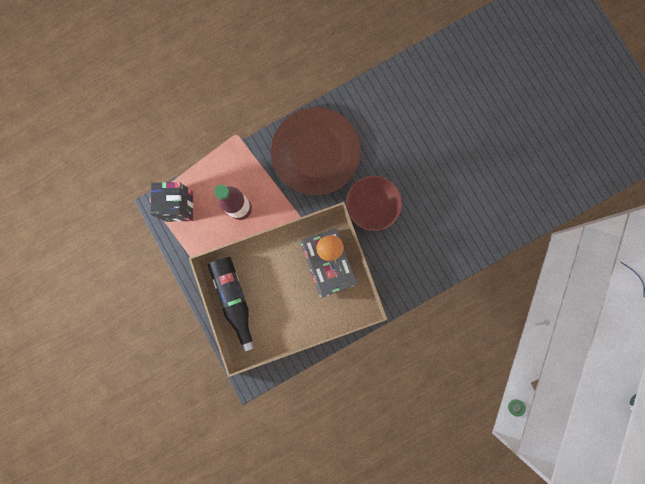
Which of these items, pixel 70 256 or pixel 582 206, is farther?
pixel 70 256

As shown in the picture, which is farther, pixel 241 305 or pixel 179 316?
pixel 179 316

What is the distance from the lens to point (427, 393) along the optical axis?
2.061 metres

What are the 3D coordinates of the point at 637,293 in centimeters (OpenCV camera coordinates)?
(85.1, 13.8, 150.7)

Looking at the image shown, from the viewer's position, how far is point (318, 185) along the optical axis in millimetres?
1419

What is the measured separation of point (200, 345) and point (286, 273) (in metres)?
0.850

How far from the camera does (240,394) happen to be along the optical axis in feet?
4.543

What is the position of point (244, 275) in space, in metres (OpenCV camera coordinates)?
(-0.197, 0.085, 1.411)

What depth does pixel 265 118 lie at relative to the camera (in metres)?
2.186

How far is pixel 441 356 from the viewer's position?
6.799 feet

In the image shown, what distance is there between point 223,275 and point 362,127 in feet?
1.701

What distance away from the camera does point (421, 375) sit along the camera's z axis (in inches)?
81.43

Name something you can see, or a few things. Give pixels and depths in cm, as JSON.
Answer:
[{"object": "box", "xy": [327, 270], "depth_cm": 135.3}, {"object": "plate", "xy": [315, 151], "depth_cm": 143.6}, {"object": "bottle", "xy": [233, 202], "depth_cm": 126.2}, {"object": "bowl", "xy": [373, 203], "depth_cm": 141.7}]

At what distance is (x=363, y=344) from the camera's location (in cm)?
208.6

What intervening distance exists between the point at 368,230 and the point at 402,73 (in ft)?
1.409

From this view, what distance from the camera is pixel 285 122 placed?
4.702 ft

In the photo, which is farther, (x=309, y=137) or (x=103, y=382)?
(x=103, y=382)

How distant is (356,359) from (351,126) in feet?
3.235
